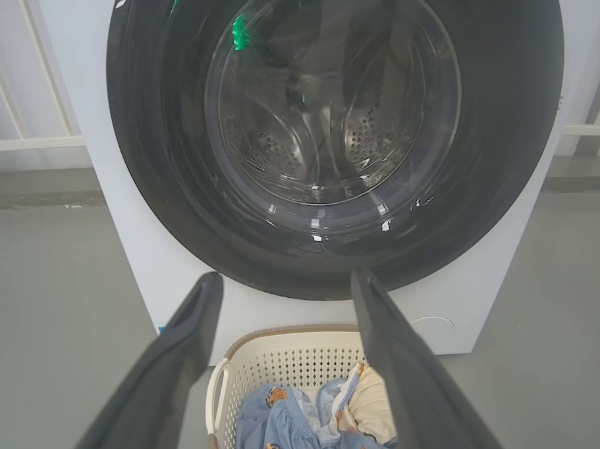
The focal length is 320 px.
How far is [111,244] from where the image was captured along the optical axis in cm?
101.0

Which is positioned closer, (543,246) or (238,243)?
(238,243)

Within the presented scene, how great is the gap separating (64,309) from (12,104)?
2.742 ft

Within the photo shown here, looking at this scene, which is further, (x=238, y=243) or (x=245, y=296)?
(x=245, y=296)

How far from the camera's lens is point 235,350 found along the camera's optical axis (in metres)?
0.515

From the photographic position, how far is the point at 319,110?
17.04 inches

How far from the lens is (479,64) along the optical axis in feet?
1.127

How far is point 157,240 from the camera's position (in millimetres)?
460

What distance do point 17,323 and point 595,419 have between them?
1.181 meters

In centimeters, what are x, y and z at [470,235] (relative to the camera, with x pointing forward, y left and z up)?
(43.1, -22.3, -1.5)

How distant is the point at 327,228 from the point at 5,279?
0.950m

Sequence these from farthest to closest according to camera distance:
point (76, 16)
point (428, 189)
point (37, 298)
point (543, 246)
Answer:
point (543, 246) > point (37, 298) > point (428, 189) > point (76, 16)

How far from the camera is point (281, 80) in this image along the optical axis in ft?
1.329

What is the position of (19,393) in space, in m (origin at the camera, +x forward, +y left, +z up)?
(0.588, 0.528, -0.320)

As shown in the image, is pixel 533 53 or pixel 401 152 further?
pixel 401 152

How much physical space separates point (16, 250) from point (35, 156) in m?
0.475

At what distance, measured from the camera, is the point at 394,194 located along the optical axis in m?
0.466

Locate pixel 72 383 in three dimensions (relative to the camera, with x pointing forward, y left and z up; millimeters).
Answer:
(607, 435, -305)

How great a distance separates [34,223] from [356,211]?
1.218 metres

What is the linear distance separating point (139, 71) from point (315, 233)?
29.1 centimetres

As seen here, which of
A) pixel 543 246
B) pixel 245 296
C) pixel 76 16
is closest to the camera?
pixel 76 16

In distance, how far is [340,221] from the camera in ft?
1.591

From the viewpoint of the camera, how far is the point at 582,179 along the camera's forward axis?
1284mm
